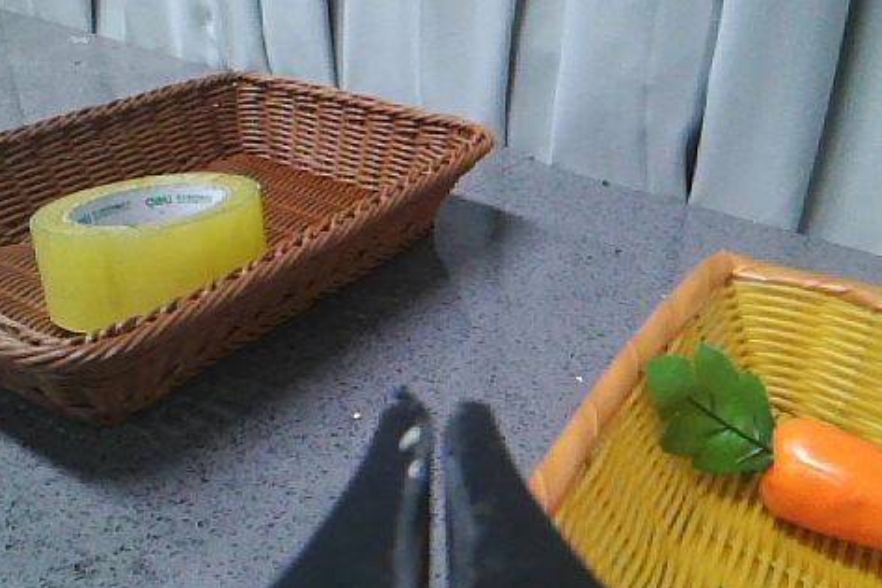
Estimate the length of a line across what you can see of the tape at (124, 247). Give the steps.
Actual size ≈ 10.5 cm
Opposite edges: (40, 272), (261, 216)
Apparent size = √((261 − 40)² + (272 − 216)²) = 228 px
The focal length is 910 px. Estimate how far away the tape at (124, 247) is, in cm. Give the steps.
Distance from the camera = focal length × actual size / apparent size = 910 × 10.5 / 228 = 41.9 cm
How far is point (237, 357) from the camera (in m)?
0.462
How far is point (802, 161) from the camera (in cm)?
62.2
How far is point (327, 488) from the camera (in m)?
0.380
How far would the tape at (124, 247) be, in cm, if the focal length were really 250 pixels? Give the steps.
Distance from the camera = focal length × actual size / apparent size = 250 × 10.5 / 228 = 11.5 cm
